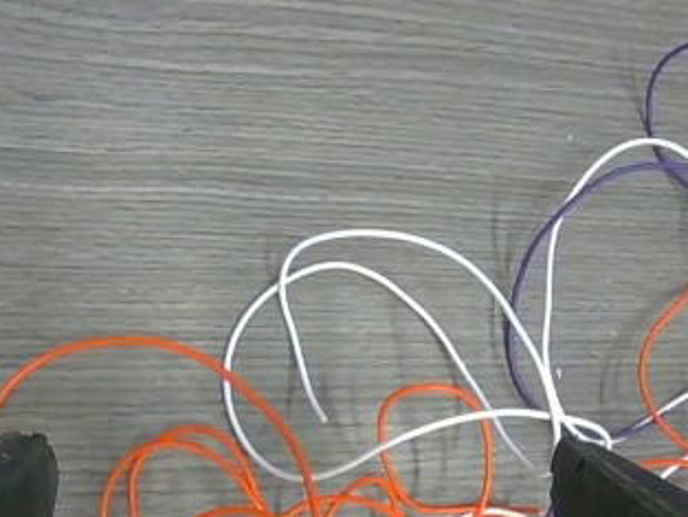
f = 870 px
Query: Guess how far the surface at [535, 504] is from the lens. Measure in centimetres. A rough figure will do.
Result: 27 cm.
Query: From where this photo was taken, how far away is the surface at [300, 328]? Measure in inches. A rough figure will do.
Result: 10 in.
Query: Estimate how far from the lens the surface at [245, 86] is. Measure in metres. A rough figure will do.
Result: 0.26 m.
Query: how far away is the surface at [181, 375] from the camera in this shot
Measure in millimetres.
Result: 242 mm.
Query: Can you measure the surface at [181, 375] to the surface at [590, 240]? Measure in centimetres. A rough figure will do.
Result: 14 cm.
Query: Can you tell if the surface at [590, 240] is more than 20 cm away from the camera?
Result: Yes.
